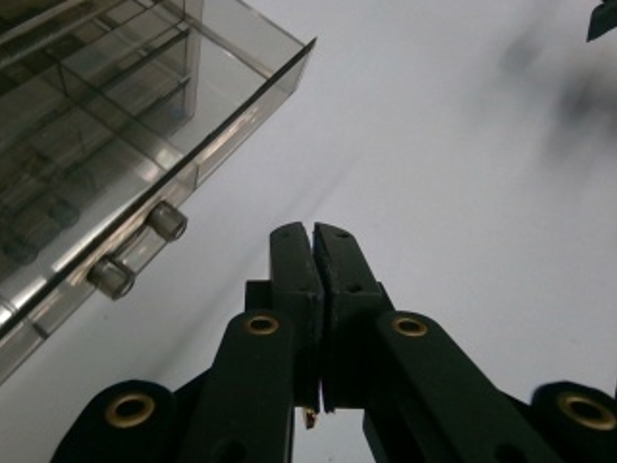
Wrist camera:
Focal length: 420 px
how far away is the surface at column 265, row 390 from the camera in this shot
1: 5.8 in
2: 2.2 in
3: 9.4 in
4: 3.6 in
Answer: 2
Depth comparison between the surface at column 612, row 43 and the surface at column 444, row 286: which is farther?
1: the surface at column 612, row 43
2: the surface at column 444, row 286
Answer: 1
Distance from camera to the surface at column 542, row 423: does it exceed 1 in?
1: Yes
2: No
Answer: 1
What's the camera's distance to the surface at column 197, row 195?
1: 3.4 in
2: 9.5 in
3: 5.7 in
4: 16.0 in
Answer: 2
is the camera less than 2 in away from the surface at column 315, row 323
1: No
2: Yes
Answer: 1
